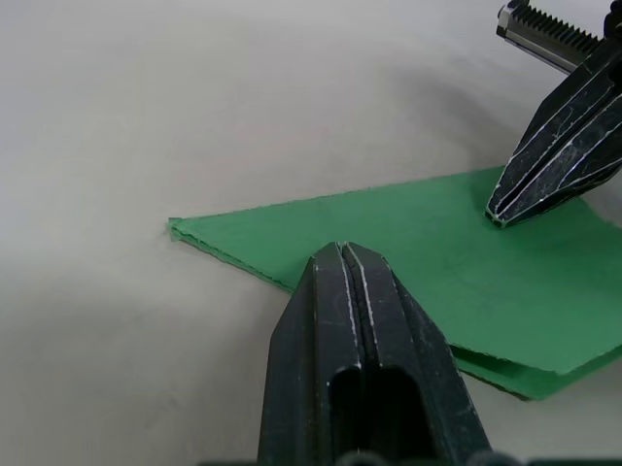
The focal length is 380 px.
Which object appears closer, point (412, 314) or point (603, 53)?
point (412, 314)

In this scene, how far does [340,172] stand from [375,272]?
72 mm

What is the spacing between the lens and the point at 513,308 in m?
0.10

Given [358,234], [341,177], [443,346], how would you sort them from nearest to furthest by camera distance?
[443,346] < [358,234] < [341,177]

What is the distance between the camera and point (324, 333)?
0.06m

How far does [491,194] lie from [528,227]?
17 millimetres

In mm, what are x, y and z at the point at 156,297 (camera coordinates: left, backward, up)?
(40, -98, -17)

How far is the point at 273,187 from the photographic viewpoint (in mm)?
128

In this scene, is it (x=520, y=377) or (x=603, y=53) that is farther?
(x=603, y=53)

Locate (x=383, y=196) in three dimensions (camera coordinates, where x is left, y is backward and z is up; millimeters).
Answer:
(-25, -131, 12)

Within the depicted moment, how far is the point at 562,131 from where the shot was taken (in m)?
0.12

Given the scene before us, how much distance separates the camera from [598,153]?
108 mm

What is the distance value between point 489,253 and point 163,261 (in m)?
0.10

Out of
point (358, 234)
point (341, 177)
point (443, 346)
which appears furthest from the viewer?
point (341, 177)

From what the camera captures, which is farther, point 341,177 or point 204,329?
point 341,177

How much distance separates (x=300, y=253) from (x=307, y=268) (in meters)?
0.03

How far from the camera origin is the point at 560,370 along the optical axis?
9.0cm

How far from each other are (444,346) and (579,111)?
0.316ft

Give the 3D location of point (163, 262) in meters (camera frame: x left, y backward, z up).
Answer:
(0.041, -0.105, -0.008)

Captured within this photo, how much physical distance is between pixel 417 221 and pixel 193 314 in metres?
0.07

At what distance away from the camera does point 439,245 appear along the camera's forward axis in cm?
11.7

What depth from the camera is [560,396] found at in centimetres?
9.5

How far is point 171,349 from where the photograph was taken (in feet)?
0.30
